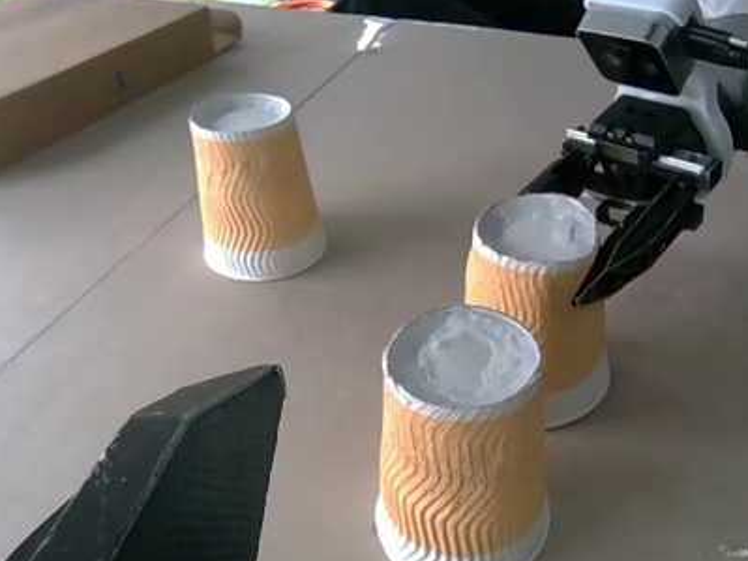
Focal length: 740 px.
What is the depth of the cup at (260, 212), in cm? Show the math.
Real size ~ 10.2 cm
Edge pixels: (248, 94), (268, 279)
Size in the image = sqrt((268 - 248)**2 + (279 - 94)**2) = 186 px
Distance from the camera = focal length * real size / size in the image = 740 * 10.2 / 186 = 40.6 cm
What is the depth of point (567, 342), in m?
0.310
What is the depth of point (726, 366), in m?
0.369
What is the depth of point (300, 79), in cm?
65.1
